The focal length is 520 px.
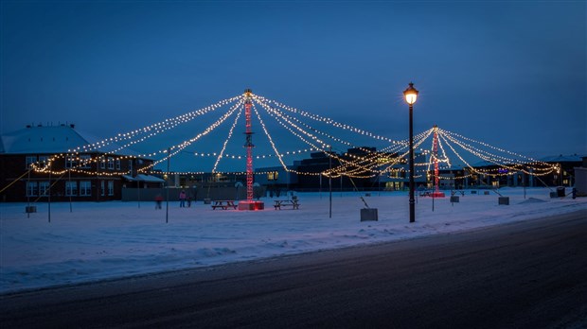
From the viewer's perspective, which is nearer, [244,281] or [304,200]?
[244,281]

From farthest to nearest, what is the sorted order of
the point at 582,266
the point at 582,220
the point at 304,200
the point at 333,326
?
the point at 304,200 > the point at 582,220 > the point at 582,266 > the point at 333,326

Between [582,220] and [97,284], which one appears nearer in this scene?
[97,284]

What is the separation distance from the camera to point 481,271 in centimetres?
1007

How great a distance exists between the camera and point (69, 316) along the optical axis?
285 inches

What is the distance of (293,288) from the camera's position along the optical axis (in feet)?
29.0

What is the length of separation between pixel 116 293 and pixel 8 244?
9.63m

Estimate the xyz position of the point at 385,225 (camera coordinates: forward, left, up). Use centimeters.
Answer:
(2095, -369, -244)

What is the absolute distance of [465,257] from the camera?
12.1m

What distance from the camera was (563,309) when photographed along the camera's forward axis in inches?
278

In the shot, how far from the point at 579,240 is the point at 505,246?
255cm

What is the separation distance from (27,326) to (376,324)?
4.45 meters

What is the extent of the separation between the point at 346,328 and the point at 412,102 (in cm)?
1672

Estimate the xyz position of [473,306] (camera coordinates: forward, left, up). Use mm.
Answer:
(7270, -2504, -1978)

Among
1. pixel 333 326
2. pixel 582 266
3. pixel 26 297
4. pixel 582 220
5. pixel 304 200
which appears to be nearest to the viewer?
pixel 333 326

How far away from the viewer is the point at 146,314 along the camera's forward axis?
722 cm

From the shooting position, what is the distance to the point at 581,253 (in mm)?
12164

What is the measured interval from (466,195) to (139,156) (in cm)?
4305

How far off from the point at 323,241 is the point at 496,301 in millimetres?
8754

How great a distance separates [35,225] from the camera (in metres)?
24.5

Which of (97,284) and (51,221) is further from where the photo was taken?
(51,221)

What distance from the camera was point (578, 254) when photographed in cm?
1202

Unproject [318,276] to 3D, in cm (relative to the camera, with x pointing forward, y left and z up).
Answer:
(995, -48, -213)
